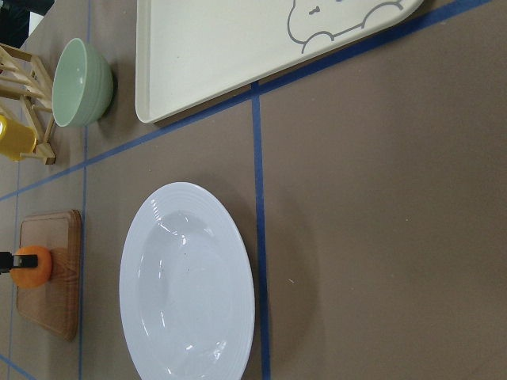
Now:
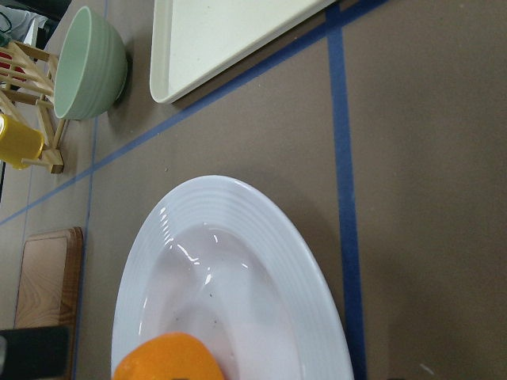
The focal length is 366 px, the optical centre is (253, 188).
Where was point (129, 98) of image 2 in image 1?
[116, 111]
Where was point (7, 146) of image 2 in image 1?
[7, 143]
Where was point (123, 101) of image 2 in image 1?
[110, 111]
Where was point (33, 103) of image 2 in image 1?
[17, 98]
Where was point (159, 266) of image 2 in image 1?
[150, 237]
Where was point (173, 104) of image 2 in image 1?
[153, 124]
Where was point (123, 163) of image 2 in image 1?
[114, 161]
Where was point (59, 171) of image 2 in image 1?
[52, 162]
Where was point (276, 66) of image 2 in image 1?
[223, 111]
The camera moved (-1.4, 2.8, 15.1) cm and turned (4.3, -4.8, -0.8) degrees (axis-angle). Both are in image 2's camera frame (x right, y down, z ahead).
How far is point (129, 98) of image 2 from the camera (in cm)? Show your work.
In image 1: (116, 111)
Lens distortion: small
Corrected for the turn = (116, 111) rotated by (-4.3, 4.8, 0.8) degrees = (152, 139)
Shift in y = 139 − 98 = 41 px
Pixels from centre = 139 − 188 = -49 px
Depth = (focal length × move down − pixels from centre × move ahead) ÷ shift = (366 × 2.8 − (-49) × 15.1) ÷ 41 = (1024.8 − (-739.9)) ÷ 41 = 1764.7 ÷ 41 = 43.0 cm
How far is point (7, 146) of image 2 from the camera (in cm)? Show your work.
In image 1: (7, 143)
Lens distortion: small
Corrected for the turn = (7, 143) rotated by (-4.3, 4.8, 0.8) degrees = (51, 169)
Shift in x = 51 − 7 = 44 px
Pixels from centre = 51 − 253 = -202 px
Depth = (focal length × move right − pixels from centre × move ahead) ÷ shift = (366 × (-1.4) − (-202) × 15.1) ÷ 44 = (-512.4 − (-3050.2)) ÷ 44 = 2537.8 ÷ 44 = 57.7 cm
